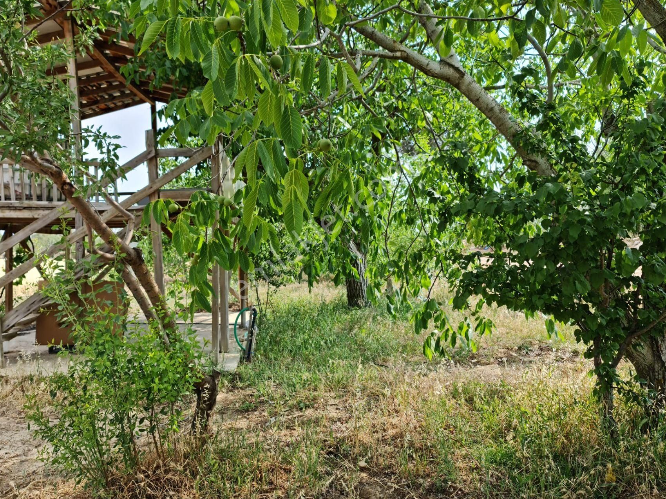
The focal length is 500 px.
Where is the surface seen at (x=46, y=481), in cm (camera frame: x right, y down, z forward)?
(-213, 172, 371)

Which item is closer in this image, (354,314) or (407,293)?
(407,293)

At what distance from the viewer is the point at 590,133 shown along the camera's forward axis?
4392mm

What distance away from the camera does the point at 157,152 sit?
6.55 m

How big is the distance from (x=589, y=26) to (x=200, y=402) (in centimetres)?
361

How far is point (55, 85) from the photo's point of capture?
3562mm

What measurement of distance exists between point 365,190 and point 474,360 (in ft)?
16.3

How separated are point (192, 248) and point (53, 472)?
284 cm

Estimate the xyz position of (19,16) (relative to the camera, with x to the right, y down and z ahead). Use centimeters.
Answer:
(-204, -152, 318)

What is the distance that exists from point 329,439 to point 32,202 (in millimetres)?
6086

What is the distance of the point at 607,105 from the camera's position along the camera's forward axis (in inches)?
137

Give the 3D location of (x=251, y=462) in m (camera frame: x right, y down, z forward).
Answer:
(-0.58, 1.52, 3.59)

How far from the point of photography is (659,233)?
2836mm

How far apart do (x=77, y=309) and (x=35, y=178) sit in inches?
52.5

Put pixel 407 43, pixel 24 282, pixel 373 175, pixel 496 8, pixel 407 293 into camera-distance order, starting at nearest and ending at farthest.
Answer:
pixel 496 8 → pixel 373 175 → pixel 407 293 → pixel 407 43 → pixel 24 282

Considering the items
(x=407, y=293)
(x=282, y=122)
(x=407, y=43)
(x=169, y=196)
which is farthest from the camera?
(x=169, y=196)

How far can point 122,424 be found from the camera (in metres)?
3.32

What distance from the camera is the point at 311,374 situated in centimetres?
596

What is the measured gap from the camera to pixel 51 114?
120 inches

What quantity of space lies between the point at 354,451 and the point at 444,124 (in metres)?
3.35

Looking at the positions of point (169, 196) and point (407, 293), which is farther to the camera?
point (169, 196)

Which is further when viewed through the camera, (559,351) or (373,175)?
(559,351)

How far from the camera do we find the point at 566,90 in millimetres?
5454
